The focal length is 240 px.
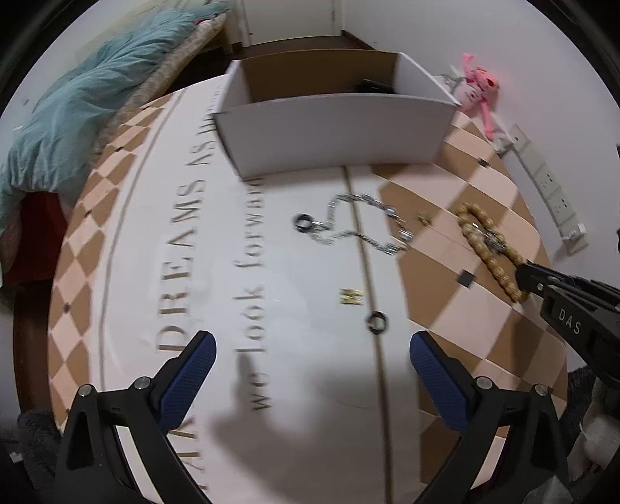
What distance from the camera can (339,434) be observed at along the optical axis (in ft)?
0.382

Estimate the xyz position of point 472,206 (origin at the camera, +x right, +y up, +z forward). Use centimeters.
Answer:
(14.0, 5.0, 16.9)

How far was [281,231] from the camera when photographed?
0.169 meters

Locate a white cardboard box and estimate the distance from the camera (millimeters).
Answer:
(333, 128), 151 millimeters

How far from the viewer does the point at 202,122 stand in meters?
0.234

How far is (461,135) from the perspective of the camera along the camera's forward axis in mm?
209

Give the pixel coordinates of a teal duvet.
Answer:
(78,116)

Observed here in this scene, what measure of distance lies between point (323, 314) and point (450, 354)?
3.56 inches

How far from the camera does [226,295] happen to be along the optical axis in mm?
152

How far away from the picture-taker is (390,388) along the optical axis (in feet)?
0.413

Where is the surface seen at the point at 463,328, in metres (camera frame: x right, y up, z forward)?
(0.104, -0.045, 0.136)

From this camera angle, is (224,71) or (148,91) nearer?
(148,91)

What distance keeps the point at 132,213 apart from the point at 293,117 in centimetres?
18.2

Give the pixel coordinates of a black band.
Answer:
[372,84]

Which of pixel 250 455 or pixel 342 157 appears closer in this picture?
pixel 250 455

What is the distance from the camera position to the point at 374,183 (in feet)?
0.598

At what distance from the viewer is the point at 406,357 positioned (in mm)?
132

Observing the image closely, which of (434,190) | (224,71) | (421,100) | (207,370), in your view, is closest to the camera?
(207,370)

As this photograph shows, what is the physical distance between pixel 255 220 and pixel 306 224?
0.127ft

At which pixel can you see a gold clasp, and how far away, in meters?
(351,297), 0.149 meters

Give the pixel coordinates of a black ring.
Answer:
(303, 222)

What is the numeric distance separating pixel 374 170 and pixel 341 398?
0.176m

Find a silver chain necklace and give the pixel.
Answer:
(360, 225)
